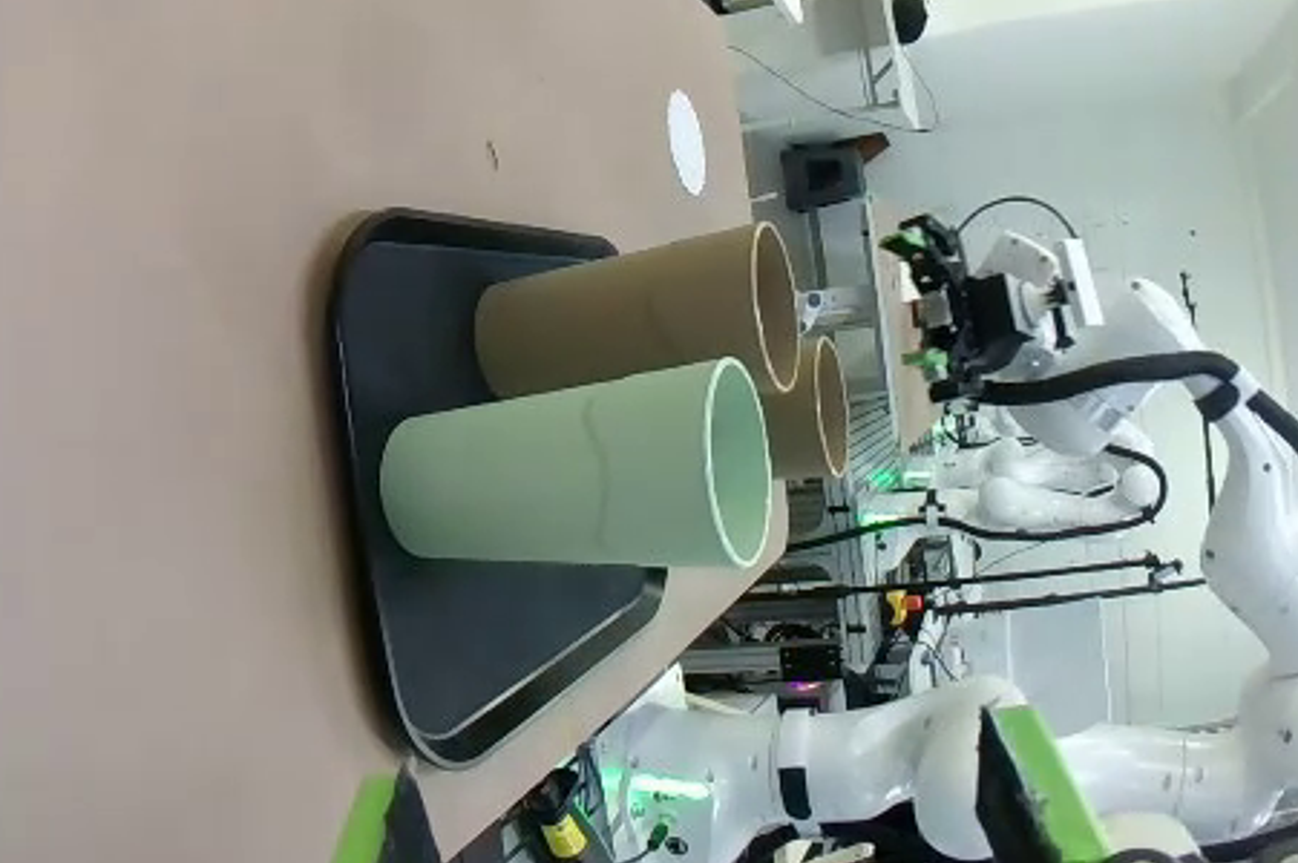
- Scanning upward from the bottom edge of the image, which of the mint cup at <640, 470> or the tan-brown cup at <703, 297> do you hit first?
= the mint cup
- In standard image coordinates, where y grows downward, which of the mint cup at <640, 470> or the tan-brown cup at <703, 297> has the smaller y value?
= the tan-brown cup
